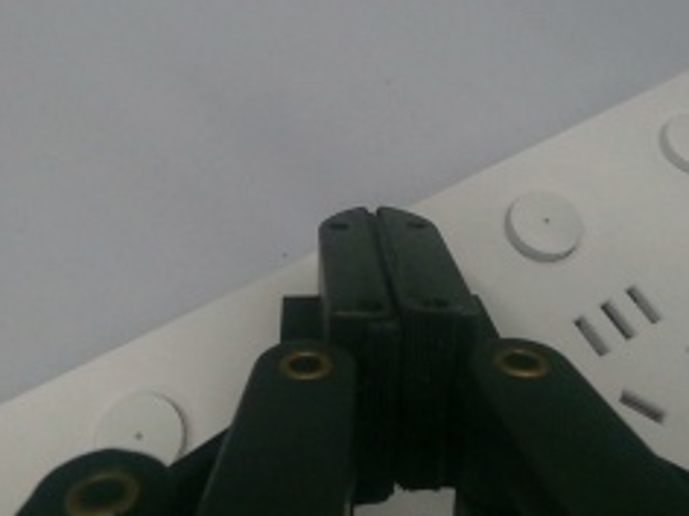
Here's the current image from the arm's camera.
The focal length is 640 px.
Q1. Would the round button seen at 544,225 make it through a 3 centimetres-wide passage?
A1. Yes

